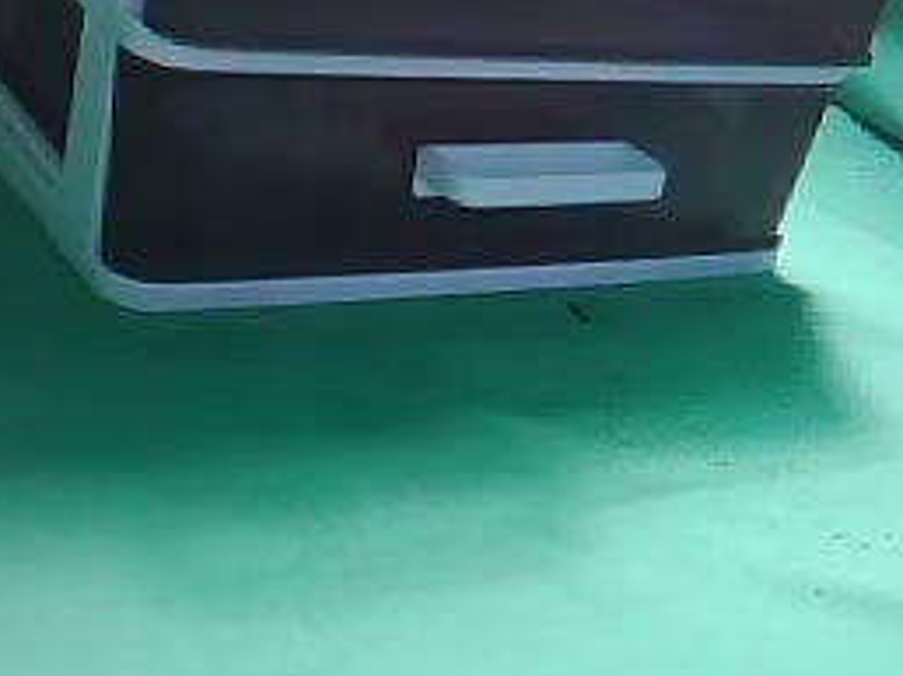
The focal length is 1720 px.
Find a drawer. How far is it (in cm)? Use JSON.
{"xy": [246, 176], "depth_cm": 62.6}
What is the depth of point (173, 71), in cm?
58.8
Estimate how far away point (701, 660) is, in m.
0.54
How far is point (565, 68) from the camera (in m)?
0.66
